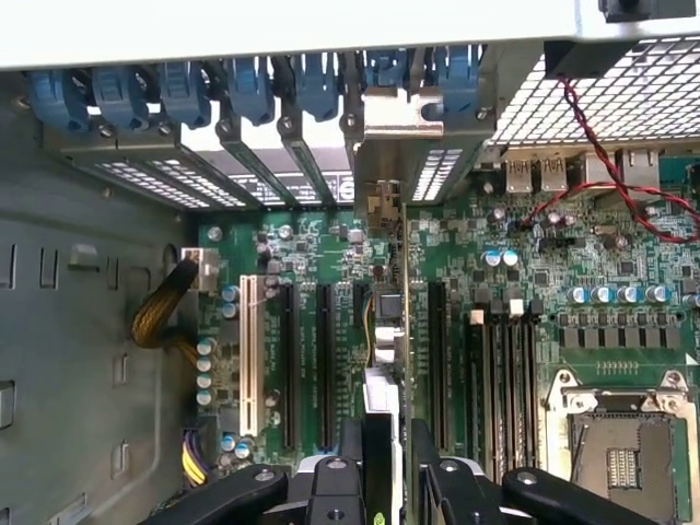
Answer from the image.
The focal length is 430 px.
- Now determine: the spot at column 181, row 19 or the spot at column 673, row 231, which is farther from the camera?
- The spot at column 673, row 231
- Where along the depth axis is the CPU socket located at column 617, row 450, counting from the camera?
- 22.5 cm
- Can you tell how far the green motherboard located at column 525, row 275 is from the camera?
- 23.7 cm
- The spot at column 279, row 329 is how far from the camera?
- 24.3 cm
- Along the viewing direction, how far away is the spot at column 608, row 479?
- 22.5 cm
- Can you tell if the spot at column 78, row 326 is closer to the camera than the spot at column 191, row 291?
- Yes
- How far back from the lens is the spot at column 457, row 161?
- 16.3 cm
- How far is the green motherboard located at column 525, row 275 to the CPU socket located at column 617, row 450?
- 10.3 cm
